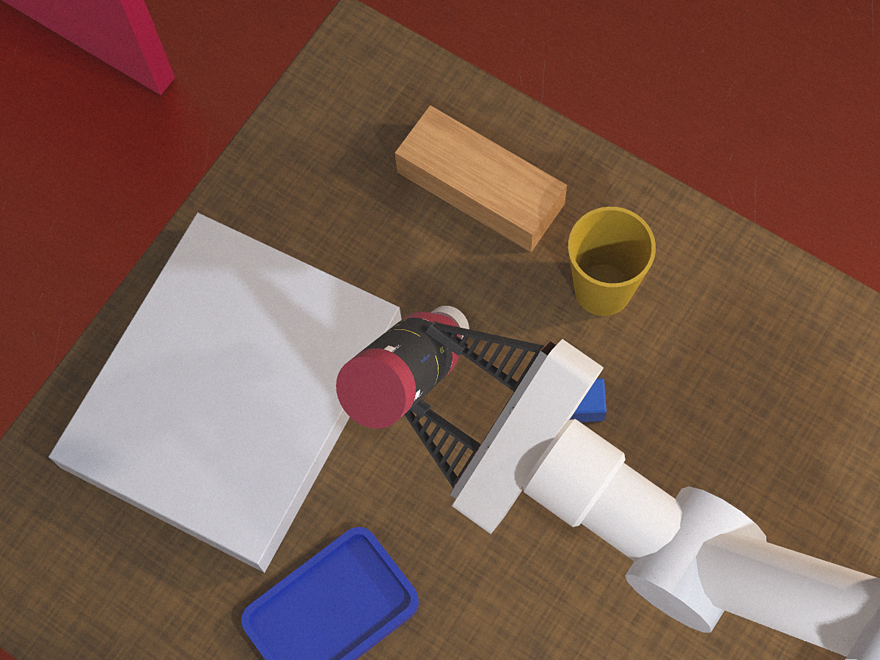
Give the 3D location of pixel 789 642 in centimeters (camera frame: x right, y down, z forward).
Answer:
(25.8, 23.0, 109.5)

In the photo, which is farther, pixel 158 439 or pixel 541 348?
pixel 158 439

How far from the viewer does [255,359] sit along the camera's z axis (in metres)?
1.144

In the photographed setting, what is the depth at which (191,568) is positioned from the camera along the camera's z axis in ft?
3.696

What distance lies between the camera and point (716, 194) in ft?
7.042

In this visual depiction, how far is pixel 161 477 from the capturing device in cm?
111.5

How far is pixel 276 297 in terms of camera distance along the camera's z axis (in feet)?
3.809

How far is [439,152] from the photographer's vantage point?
1.197m

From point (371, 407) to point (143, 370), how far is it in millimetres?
312

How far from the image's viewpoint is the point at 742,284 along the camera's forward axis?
119.0 cm

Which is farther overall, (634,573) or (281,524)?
(281,524)

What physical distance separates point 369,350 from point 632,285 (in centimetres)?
28.7

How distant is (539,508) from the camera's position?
3.720ft

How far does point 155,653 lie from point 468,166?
1.472 ft

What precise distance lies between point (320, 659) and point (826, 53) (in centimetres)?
146.0

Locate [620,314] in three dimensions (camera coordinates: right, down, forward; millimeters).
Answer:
(144, -12, 1185)

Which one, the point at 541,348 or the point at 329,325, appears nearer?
the point at 541,348

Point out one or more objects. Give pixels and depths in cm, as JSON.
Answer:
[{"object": "block", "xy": [480, 178], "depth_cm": 118.8}, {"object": "cup", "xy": [609, 258], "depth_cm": 118.5}]
